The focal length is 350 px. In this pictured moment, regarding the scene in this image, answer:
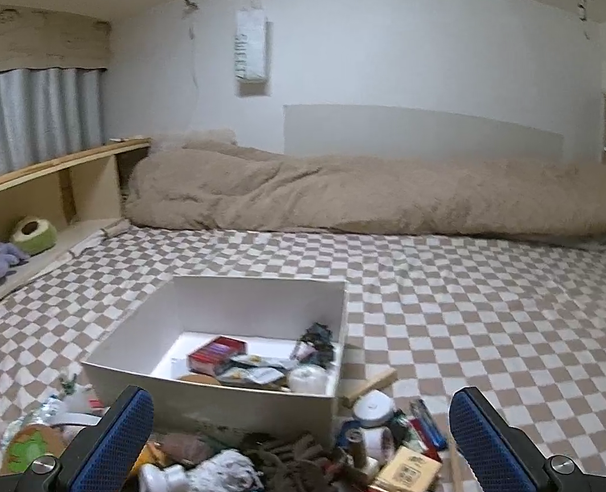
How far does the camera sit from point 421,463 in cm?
30.8

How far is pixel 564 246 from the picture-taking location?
927mm

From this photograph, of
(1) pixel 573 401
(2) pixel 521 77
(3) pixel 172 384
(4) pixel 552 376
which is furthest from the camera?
(2) pixel 521 77

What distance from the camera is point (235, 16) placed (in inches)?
47.50

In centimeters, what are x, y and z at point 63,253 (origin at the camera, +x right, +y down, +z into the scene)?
(-72.3, 0.1, 89.1)

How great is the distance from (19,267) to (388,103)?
1.37 metres

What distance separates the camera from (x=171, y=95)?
1358 mm

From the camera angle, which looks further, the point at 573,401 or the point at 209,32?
the point at 209,32

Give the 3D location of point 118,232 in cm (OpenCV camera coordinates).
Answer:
(-62.8, -6.0, 108.8)

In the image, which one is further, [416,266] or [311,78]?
[311,78]

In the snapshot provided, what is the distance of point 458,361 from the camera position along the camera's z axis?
51.0 cm

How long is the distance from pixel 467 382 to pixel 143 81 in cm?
161.9

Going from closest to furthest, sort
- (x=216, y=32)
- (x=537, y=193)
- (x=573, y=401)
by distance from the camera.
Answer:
1. (x=573, y=401)
2. (x=537, y=193)
3. (x=216, y=32)

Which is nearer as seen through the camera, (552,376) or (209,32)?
(552,376)

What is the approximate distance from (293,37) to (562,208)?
1.14 metres

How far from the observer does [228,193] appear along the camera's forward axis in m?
1.16

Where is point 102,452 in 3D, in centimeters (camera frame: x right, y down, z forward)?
(-5.1, 5.1, 6.7)

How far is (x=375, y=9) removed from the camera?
1.12 meters

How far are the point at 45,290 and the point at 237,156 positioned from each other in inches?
32.04

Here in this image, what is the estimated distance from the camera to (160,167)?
3.888 ft

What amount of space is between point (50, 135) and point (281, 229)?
1023 millimetres

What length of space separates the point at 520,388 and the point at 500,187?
2.445 feet

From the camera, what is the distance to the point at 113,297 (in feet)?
2.38
